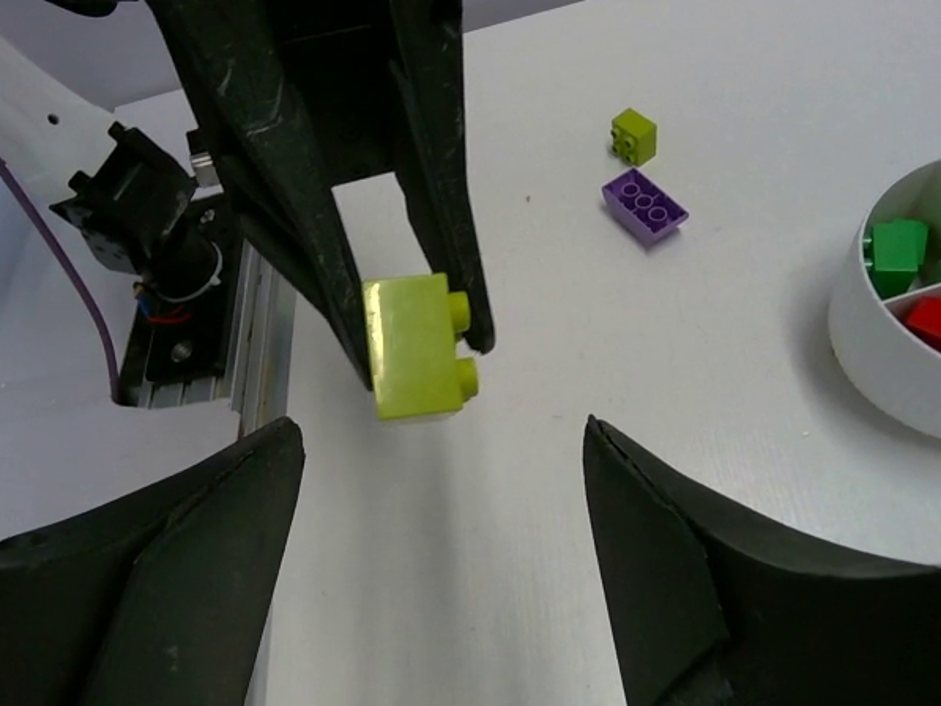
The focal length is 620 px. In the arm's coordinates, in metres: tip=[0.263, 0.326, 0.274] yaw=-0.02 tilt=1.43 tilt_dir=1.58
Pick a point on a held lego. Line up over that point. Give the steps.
Held lego: at (413, 349)
Where the gripper would land: (442, 434)
Gap right in the image ≈ -0.002 m
Gap up in the image ≈ 0.011 m
Image right, in the arm's axes = (cos(yaw), sin(yaw)) = (cos(-0.02), sin(-0.02)) = (1.000, -0.020)
Image up, in the arm's axes = (-sin(yaw), cos(yaw)) = (0.020, 1.000)
Move = gap right * image right + gap up * image up = -0.002 * (1.000, -0.020) + 0.011 * (0.020, 1.000) = (-0.002, 0.011) m
Target = tip + move = (0.263, 0.326) + (-0.002, 0.011) = (0.261, 0.337) m
Distance to move = sqrt((-0.002)^2 + 0.011^2) = 0.011 m
Lined up already (within 0.02 m)? 0.011 < 0.02, so yes
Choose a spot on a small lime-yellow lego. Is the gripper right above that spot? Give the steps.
Small lime-yellow lego: at (634, 133)
Where the gripper would land: (442, 434)
Gap right in the image ≈ 0.093 m
Gap up in the image ≈ 0.344 m
Image right, in the arm's axes = (cos(yaw), sin(yaw)) = (cos(-0.02), sin(-0.02)) = (1.000, -0.020)
Image up, in the arm's axes = (-sin(yaw), cos(yaw)) = (0.020, 1.000)
Move = gap right * image right + gap up * image up = 0.093 * (1.000, -0.020) + 0.344 * (0.020, 1.000) = (0.100, 0.342) m
Target = tip + move = (0.263, 0.326) + (0.100, 0.342) = (0.363, 0.668) m
Distance to move = sqrt(0.100^2 + 0.342^2) = 0.356 m
Lined up (within 0.02 m)? 0.356 >= 0.02, so no
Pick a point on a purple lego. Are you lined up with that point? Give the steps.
Purple lego: at (645, 204)
Where the gripper would land: (442, 434)
Gap right in the image ≈ 0.093 m
Gap up in the image ≈ 0.284 m
Image right, in the arm's axes = (cos(yaw), sin(yaw)) = (cos(-0.02), sin(-0.02)) = (1.000, -0.020)
Image up, in the arm's axes = (-sin(yaw), cos(yaw)) = (0.020, 1.000)
Move = gap right * image right + gap up * image up = 0.093 * (1.000, -0.020) + 0.284 * (0.020, 1.000) = (0.099, 0.282) m
Target = tip + move = (0.263, 0.326) + (0.099, 0.282) = (0.362, 0.608) m
Distance to move = sqrt(0.099^2 + 0.282^2) = 0.299 m
Lined up (within 0.02 m)? 0.299 >= 0.02, so no
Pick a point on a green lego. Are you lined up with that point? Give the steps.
Green lego: at (899, 256)
Where the gripper would land: (442, 434)
Gap right in the image ≈ 0.203 m
Gap up in the image ≈ 0.152 m
Image right, in the arm's axes = (cos(yaw), sin(yaw)) = (cos(-0.02), sin(-0.02)) = (1.000, -0.020)
Image up, in the arm's axes = (-sin(yaw), cos(yaw)) = (0.020, 1.000)
Move = gap right * image right + gap up * image up = 0.203 * (1.000, -0.020) + 0.152 * (0.020, 1.000) = (0.206, 0.148) m
Target = tip + move = (0.263, 0.326) + (0.206, 0.148) = (0.469, 0.474) m
Distance to move = sqrt(0.206^2 + 0.148^2) = 0.254 m
Lined up (within 0.02 m)? 0.254 >= 0.02, so no
